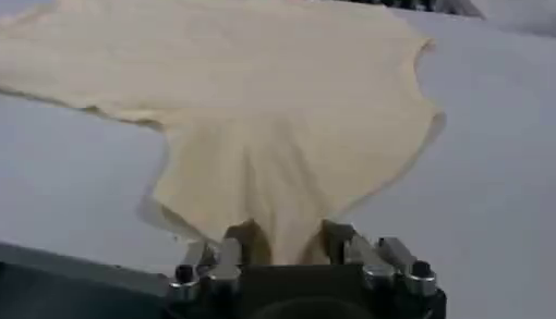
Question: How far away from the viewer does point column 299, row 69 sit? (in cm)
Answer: approx. 40.7 cm

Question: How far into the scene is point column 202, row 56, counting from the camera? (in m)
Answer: approx. 0.416 m

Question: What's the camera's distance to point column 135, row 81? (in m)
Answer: approx. 0.363 m

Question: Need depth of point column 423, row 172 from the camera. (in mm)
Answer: approx. 284 mm

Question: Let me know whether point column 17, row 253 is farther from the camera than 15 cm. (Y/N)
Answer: Y

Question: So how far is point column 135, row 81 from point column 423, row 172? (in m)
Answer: approx. 0.284 m

